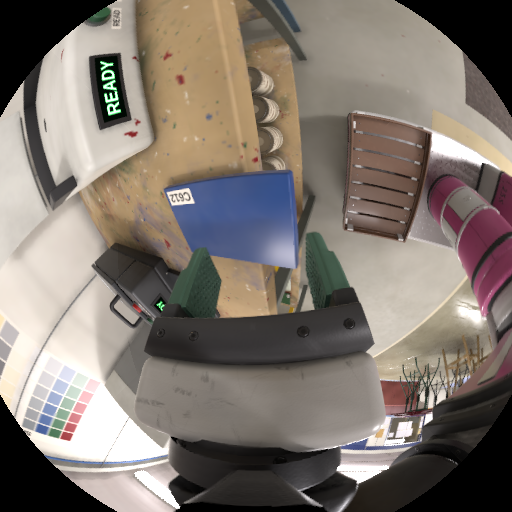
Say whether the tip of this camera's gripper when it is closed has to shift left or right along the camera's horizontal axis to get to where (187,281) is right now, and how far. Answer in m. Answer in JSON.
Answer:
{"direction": "left", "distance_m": 0.043}

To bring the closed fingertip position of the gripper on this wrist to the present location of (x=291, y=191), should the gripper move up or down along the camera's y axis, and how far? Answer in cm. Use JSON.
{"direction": "up", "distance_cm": 5.2}

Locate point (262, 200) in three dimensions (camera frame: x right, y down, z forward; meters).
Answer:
(0.005, -0.046, 0.140)

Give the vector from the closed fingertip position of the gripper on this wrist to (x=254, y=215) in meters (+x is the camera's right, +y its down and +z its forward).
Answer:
(-0.004, -0.039, 0.022)

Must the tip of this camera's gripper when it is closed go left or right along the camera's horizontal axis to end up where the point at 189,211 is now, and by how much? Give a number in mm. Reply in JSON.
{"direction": "left", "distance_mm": 77}

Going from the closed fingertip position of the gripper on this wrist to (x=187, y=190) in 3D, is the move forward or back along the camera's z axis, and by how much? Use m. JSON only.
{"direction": "forward", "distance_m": 0.032}

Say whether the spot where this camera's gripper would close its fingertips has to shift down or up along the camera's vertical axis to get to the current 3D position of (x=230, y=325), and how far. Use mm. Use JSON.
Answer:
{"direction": "down", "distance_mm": 25}

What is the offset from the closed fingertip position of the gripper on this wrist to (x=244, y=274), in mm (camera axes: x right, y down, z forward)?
(-18, 23, 111)

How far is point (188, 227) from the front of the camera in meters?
0.204

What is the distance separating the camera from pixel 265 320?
64 mm

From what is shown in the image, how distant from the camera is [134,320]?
2.261ft

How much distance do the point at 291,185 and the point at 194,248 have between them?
159 millimetres

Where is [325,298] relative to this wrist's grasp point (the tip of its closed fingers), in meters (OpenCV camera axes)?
(0.031, 0.018, -0.054)

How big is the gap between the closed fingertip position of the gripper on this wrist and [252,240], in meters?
0.048

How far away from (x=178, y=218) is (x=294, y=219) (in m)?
0.142

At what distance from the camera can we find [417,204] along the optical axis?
1.567ft

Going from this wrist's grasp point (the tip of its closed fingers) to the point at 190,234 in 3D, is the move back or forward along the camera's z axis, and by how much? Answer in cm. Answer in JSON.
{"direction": "forward", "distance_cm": 8.0}

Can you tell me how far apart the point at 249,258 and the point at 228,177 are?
9.2 cm

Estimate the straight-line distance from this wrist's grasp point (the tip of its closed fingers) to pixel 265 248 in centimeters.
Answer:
4.6

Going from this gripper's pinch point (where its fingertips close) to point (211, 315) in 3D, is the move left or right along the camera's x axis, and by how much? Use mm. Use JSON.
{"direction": "left", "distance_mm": 33}
